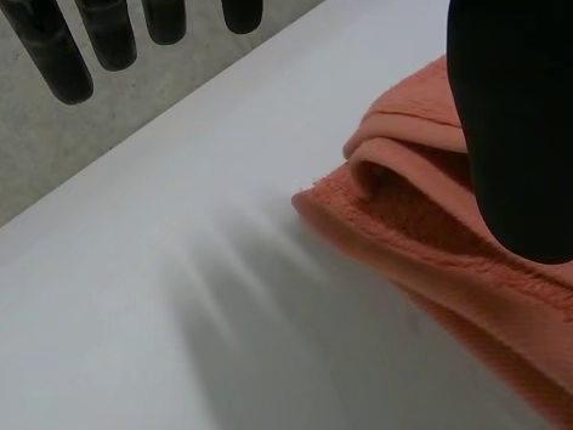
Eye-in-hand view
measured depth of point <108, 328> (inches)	10.4
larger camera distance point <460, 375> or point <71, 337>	point <71, 337>
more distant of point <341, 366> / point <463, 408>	point <341, 366>
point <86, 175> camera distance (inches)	22.3
